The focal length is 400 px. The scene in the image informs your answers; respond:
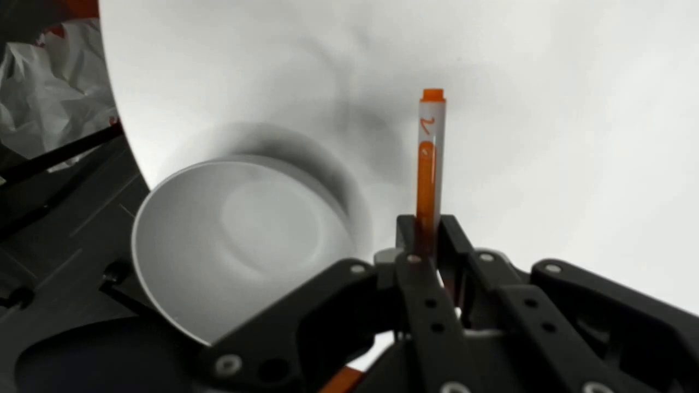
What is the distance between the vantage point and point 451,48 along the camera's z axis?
0.924 feet

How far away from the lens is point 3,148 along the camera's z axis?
121.6 centimetres

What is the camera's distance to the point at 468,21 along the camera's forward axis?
274 mm

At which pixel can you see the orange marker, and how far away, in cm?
(428, 175), 15.3 cm

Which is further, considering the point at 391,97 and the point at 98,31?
the point at 98,31

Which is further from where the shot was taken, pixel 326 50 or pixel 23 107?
pixel 23 107

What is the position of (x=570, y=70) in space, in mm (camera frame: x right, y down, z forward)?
(151, -89, 279)

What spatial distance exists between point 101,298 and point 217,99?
1435 mm

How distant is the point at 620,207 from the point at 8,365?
2.222 metres

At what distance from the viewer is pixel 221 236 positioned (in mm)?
355

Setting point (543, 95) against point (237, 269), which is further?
point (237, 269)

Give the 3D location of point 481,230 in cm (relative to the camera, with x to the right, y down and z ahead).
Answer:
(10.9, 2.8, 34.0)

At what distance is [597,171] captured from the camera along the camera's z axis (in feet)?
1.009

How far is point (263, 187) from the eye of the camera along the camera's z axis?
13.20 inches

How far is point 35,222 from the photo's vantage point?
52.02 inches

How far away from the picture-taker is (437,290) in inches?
4.03

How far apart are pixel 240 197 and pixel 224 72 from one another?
0.334 feet

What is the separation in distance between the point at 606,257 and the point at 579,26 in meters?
0.191

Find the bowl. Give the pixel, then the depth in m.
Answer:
(251,245), 0.360 m
